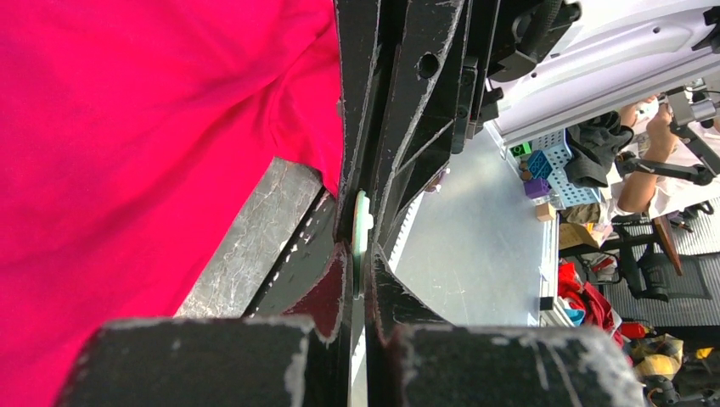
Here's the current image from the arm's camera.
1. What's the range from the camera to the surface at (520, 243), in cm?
73.2 cm
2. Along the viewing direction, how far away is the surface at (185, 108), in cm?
30.0 cm
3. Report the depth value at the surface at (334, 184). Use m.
0.388 m
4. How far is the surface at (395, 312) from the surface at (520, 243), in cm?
72.3 cm
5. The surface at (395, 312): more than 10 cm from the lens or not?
Nope
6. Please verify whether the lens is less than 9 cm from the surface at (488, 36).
Nope
